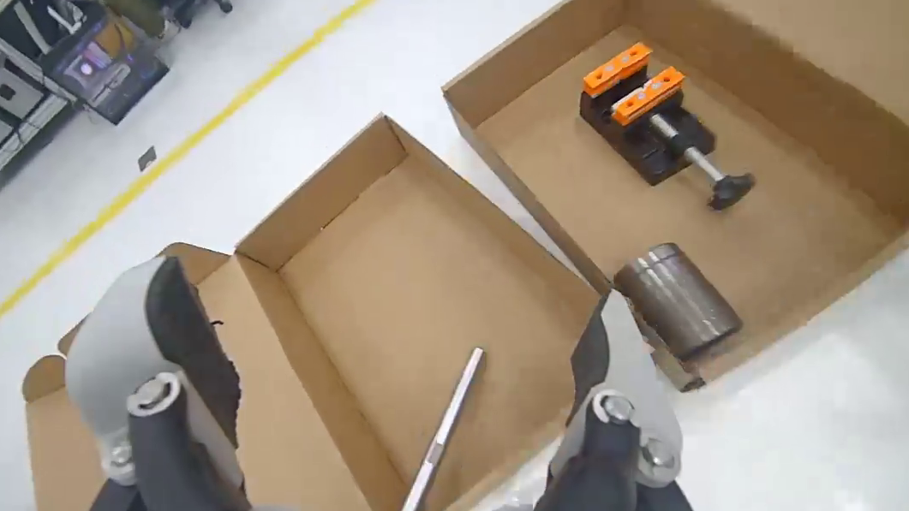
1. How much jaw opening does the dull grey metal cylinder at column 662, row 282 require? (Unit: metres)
0.048 m.
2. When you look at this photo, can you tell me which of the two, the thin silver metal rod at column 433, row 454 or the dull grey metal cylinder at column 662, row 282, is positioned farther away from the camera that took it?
The thin silver metal rod.
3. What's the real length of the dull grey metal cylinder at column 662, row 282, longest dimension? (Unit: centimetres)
7.2 cm.
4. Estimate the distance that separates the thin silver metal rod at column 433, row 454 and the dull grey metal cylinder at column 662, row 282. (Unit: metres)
0.210 m.
